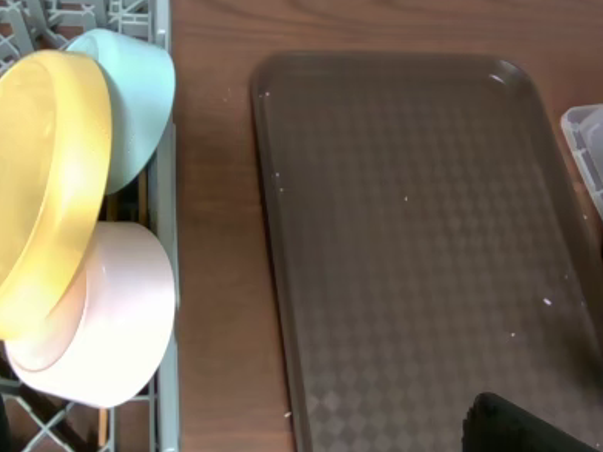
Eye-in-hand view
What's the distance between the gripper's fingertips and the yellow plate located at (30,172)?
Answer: ~21.0 centimeters
